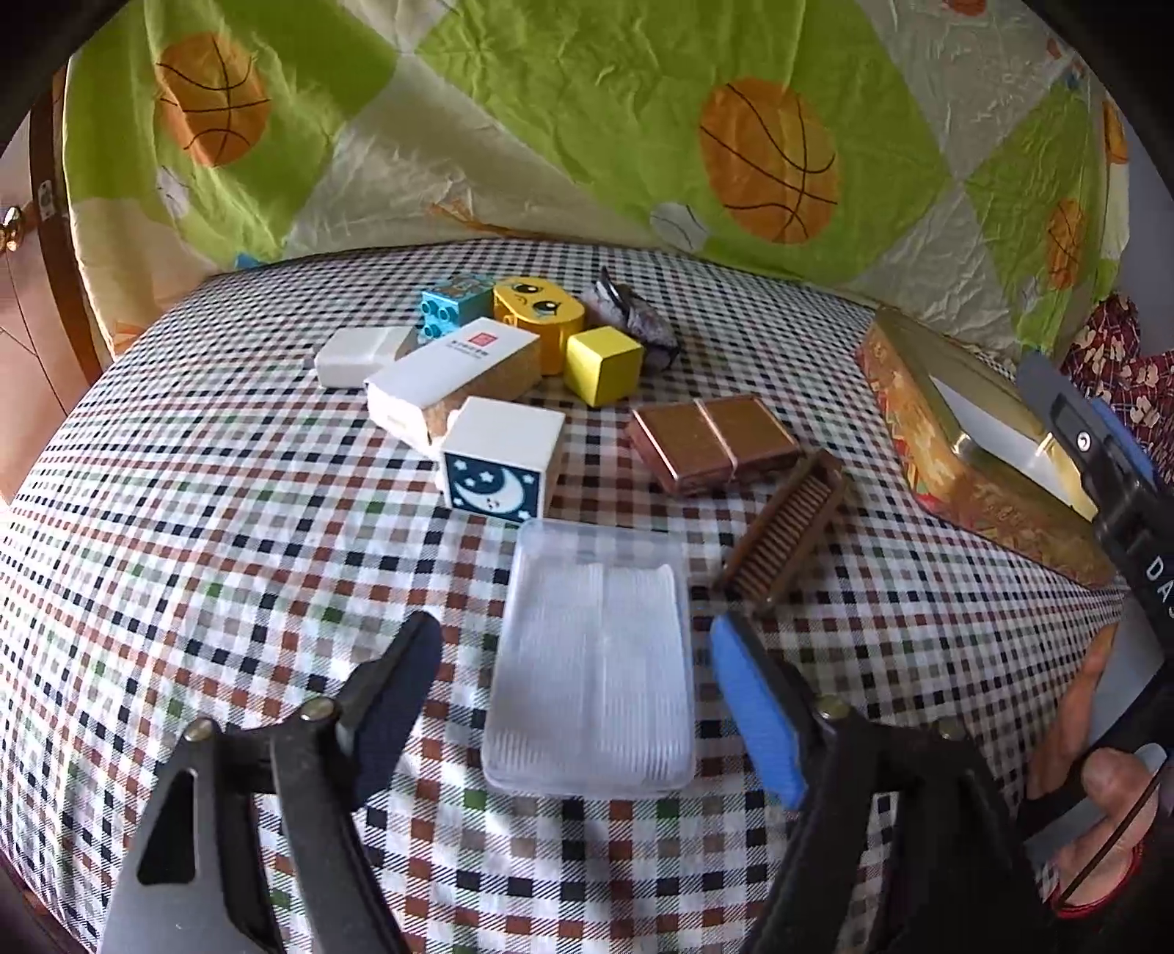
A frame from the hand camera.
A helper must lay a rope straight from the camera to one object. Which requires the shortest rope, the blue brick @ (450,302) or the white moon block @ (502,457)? The white moon block
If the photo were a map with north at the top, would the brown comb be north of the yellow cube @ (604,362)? No
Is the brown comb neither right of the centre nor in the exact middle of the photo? No
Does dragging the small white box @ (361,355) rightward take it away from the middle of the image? No
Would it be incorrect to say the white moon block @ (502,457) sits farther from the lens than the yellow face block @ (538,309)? Yes
